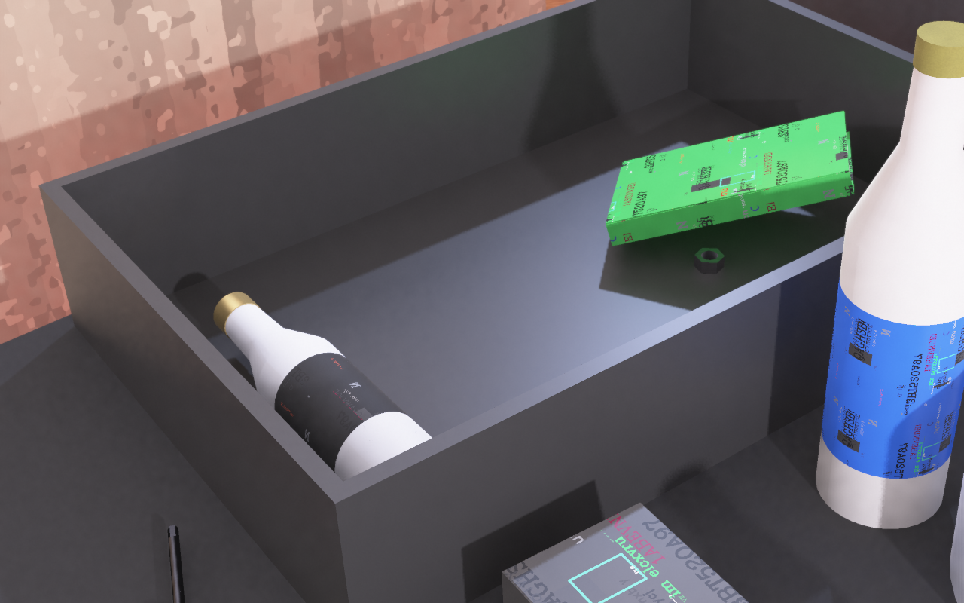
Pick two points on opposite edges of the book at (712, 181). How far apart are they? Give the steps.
Actual span ≈ 18.1 cm
Endpoints: (611, 203), (850, 152)
Apparent span = √((850 - 611)² + (203 - 152)²) = 244 px
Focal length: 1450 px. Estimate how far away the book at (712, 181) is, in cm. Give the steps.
Depth = focal length · actual span / apparent span = 1450 · 18.1 / 244 = 107.6 cm
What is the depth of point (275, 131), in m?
1.080
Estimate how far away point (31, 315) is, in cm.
127.7
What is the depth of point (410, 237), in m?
1.141
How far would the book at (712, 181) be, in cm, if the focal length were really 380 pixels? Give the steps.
Depth = focal length · actual span / apparent span = 380 · 18.1 / 244 = 28.2 cm
